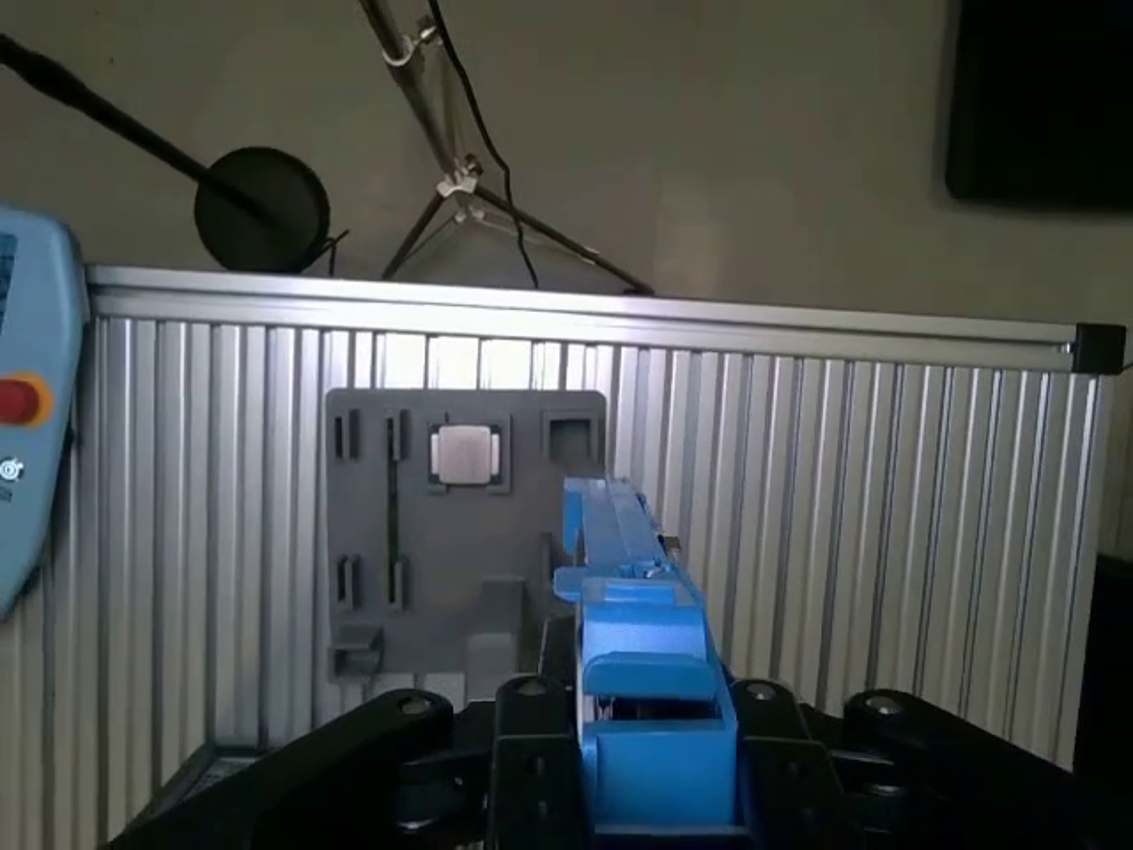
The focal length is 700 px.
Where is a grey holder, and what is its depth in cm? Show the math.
Pixel: (443, 477)
Edges: (464, 392), (464, 672)
Size in the image = 672 - 392 = 280 px
Actual size ≈ 21.5 cm
Depth = focal length * actual size / size in the image = 700 * 21.5 / 280 = 53.8 cm
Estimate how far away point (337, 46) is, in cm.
129.8
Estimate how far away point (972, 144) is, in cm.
131.1
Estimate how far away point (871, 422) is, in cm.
54.2
